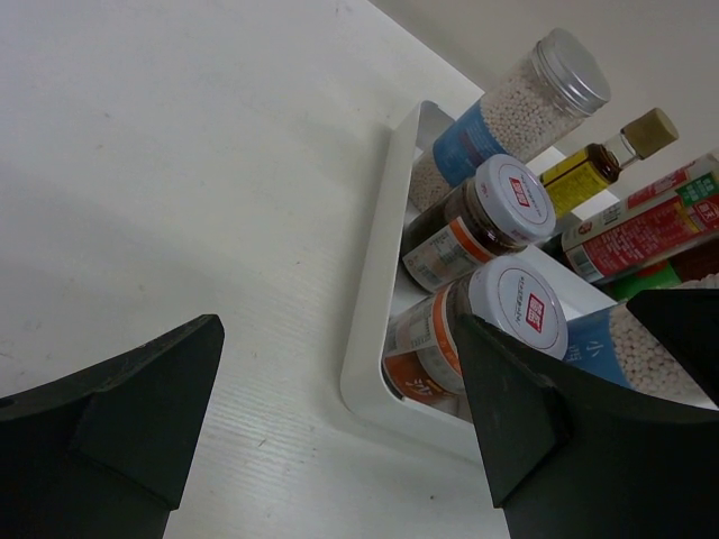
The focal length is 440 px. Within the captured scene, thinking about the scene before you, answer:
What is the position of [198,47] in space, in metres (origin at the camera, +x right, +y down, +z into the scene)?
(-0.111, -0.166, 0.316)

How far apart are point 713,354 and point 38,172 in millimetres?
327

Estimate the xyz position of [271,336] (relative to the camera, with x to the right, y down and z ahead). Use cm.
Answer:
(-4.5, 3.4, 24.8)

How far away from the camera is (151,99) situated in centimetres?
27.4

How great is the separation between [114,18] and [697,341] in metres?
0.381

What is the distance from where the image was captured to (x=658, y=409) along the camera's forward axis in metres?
0.068

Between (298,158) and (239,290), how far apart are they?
0.395 ft

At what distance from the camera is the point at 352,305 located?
288 mm

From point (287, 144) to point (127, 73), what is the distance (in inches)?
4.33

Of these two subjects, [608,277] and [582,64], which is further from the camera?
[608,277]

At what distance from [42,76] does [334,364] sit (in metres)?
0.232

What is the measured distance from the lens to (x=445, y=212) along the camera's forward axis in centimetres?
28.6

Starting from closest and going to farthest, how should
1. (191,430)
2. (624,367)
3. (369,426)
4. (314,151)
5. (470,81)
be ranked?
1. (191,430)
2. (624,367)
3. (369,426)
4. (314,151)
5. (470,81)

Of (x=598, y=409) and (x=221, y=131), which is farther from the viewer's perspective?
(x=221, y=131)

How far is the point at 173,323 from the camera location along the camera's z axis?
22.2 centimetres

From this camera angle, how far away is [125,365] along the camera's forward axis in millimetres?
96

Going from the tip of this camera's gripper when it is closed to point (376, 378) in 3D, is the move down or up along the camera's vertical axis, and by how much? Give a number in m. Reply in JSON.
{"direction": "down", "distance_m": 0.036}

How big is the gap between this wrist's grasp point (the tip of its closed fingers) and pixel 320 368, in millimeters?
113

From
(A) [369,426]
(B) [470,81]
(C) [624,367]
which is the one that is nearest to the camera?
(C) [624,367]

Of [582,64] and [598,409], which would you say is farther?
[582,64]

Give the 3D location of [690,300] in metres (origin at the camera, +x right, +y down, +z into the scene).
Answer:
(0.155, 0.011, 0.198)

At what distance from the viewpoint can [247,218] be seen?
274 mm

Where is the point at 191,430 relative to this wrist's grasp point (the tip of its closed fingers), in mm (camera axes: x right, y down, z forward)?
(-40, 27, -28)

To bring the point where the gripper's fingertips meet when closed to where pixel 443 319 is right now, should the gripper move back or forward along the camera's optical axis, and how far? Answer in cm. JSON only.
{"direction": "forward", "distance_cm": 7.9}

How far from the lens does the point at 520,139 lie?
29.5 centimetres

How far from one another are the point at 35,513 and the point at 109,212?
0.637 ft

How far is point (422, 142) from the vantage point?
1.321 ft
